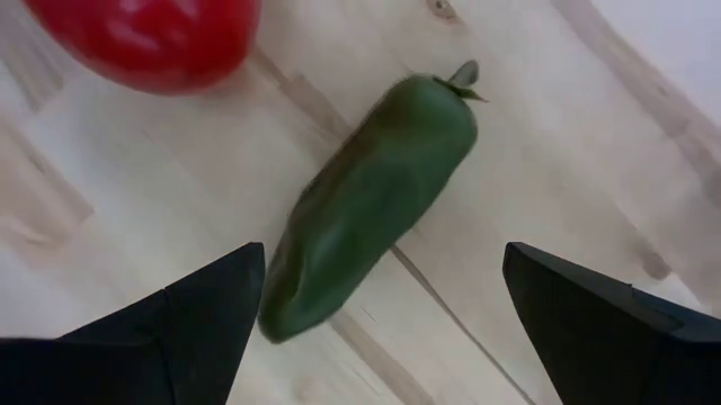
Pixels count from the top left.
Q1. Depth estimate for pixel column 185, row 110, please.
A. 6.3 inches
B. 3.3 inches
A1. A

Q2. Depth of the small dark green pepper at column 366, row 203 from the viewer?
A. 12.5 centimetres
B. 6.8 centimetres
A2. A

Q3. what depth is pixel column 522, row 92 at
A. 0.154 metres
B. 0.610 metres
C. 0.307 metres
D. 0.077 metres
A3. A

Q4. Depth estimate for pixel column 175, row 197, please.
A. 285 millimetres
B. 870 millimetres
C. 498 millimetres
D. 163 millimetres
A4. D

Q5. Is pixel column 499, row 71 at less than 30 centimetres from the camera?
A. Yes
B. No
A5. A

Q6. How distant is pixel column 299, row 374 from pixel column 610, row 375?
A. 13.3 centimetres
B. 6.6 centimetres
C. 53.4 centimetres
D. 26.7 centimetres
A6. A

